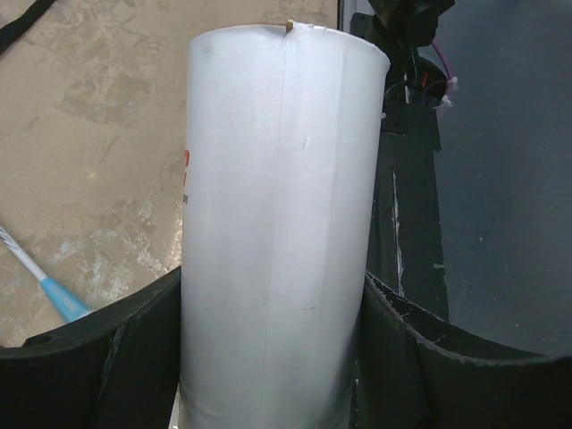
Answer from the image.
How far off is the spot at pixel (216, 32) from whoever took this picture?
89 mm.
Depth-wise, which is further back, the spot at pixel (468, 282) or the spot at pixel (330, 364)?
The spot at pixel (468, 282).
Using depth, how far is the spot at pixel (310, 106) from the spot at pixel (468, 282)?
328 mm.
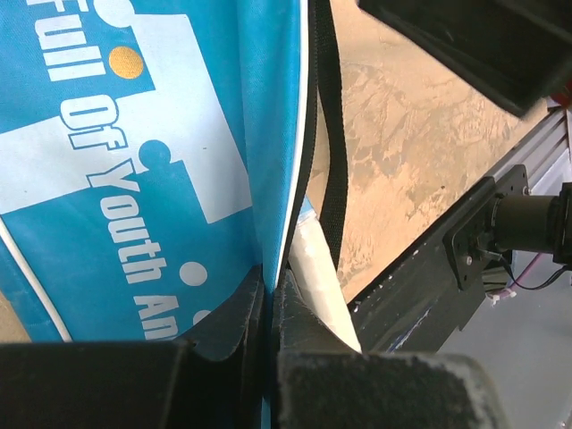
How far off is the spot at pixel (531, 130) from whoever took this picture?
496 mm.
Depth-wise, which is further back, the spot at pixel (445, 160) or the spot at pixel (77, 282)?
The spot at pixel (445, 160).
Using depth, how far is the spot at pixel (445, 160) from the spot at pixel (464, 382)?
363 mm.
